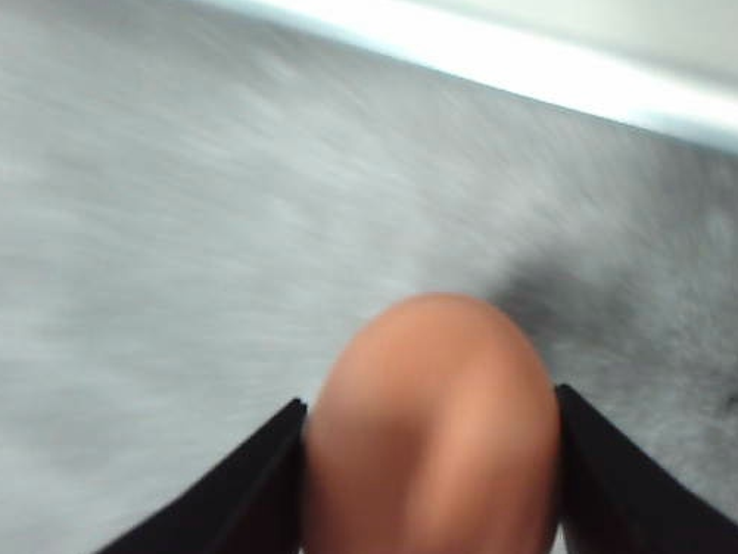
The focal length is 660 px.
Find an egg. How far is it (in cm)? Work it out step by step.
Pixel: (433, 429)
Opposite edges: (305, 452), (557, 452)
Size in pixels = 557 - 305 = 252 px
Physical size ≈ 3.8 cm
Depth = focal length × physical size / size in pixels = 660 × 3.8 / 252 = 10.0 cm
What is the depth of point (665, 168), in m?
0.160
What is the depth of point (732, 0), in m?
0.154
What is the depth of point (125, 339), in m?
0.181
